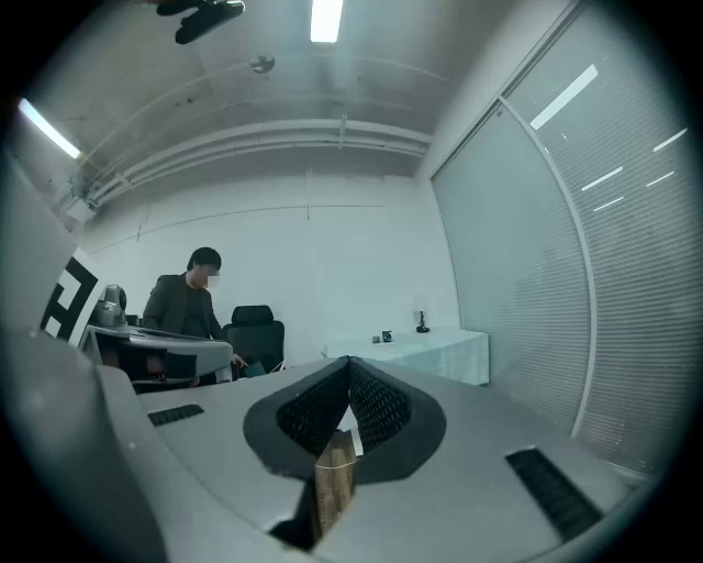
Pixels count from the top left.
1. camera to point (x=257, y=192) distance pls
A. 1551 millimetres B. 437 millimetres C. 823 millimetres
A. 1551 millimetres
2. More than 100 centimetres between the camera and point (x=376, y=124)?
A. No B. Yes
B. Yes
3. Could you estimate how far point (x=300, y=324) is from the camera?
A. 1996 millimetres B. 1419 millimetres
B. 1419 millimetres
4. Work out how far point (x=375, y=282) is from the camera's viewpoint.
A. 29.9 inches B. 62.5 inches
B. 62.5 inches
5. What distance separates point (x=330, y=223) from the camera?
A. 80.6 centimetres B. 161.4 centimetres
B. 161.4 centimetres
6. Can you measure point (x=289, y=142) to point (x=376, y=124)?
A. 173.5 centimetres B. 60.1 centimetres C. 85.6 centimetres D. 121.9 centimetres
C. 85.6 centimetres
